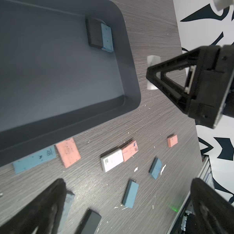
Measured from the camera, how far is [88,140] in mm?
231

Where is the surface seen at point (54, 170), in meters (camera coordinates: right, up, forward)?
(-0.088, -0.071, 0.196)

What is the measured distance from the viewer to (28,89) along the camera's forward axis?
0.178m

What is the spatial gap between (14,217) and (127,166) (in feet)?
0.780

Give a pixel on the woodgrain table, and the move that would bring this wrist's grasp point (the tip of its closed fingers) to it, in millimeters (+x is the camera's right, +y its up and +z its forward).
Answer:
[157, 125], offset (111, 24, 269)

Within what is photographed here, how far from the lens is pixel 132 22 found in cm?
32.3

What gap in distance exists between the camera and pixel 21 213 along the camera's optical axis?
68 millimetres

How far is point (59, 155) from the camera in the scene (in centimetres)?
19.7

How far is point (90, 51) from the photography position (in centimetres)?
23.9

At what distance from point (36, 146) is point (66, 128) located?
4.9 cm

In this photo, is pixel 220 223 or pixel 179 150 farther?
pixel 179 150

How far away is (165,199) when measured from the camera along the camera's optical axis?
0.371 meters

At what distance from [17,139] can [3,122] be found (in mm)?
24

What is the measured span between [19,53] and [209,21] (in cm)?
60.9

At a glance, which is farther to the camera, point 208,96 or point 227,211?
point 208,96

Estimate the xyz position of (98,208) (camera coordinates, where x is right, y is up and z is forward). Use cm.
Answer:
(-3.1, -15.1, 23.7)

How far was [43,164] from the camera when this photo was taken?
0.188 meters

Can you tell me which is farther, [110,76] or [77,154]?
[110,76]
